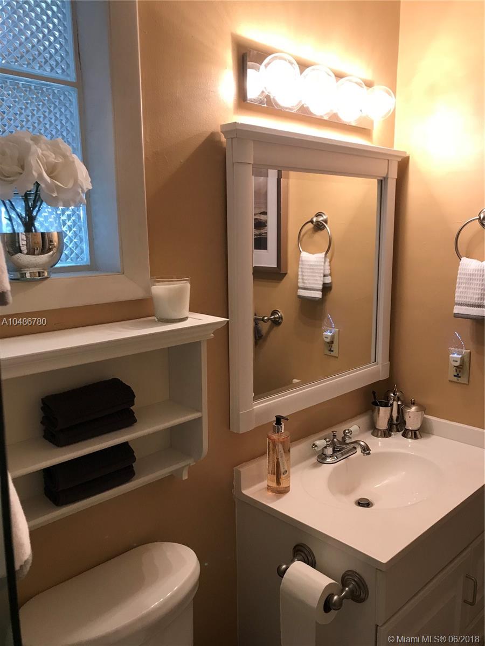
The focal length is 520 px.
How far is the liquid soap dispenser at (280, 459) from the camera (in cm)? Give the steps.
Opposite edges: (278, 415), (278, 494)
Real span ~ 22.5 cm
Apparent span = 494 - 415 = 79 px
Distance = focal length * real span / apparent span = 520 * 22.5 / 79 = 148.1 cm
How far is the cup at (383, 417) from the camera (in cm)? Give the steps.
Opposite edges: (381, 400), (381, 438)
Real span ~ 13.5 cm
Apparent span = 438 - 400 = 38 px
Distance = focal length * real span / apparent span = 520 * 13.5 / 38 = 184.7 cm
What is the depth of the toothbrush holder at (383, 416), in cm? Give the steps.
Opposite edges: (381, 400), (381, 438)
Real span ~ 13.6 cm
Apparent span = 438 - 400 = 38 px
Distance = focal length * real span / apparent span = 520 * 13.6 / 38 = 186.1 cm
